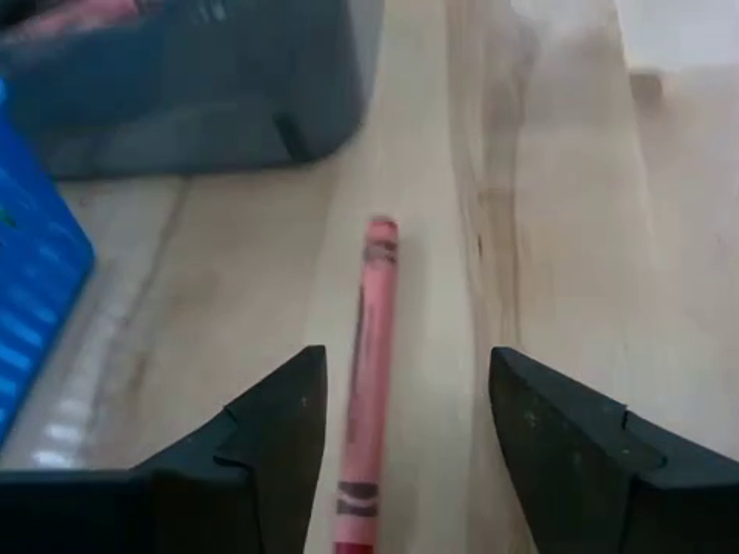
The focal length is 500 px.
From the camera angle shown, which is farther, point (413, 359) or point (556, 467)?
point (413, 359)

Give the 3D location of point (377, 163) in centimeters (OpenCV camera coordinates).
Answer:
(0.3, -3.5, 15.6)

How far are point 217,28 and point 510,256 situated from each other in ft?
0.299

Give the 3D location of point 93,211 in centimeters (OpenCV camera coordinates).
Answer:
(-9.5, -2.2, 17.0)

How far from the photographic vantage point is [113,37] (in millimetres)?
120

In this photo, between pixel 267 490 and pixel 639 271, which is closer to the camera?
pixel 267 490

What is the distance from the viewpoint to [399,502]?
105 millimetres

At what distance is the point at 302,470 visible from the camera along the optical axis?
8.0cm

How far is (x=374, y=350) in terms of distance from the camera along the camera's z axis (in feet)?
0.383

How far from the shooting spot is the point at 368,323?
0.398 feet

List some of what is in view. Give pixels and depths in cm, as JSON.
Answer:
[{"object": "red crayon", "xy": [364, 370], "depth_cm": 11.6}]

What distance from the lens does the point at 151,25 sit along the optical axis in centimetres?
11.6

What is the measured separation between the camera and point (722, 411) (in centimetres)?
10.2

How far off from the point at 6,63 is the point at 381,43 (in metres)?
0.119

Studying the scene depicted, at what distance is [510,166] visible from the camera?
0.477ft

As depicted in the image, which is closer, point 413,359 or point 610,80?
point 413,359

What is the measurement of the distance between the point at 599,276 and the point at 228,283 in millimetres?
99

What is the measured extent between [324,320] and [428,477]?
0.047 meters
